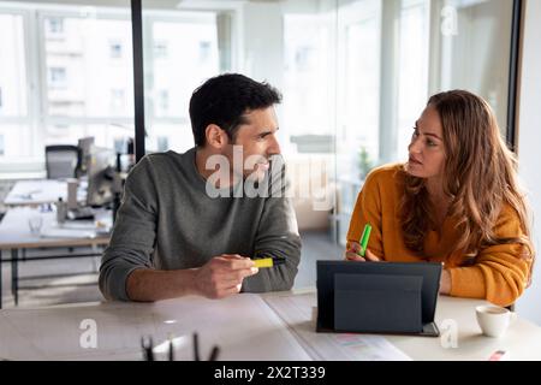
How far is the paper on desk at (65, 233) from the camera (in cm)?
313.7
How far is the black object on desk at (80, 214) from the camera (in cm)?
358.2
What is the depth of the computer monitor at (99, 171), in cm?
333.8
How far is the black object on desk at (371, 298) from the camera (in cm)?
129.6
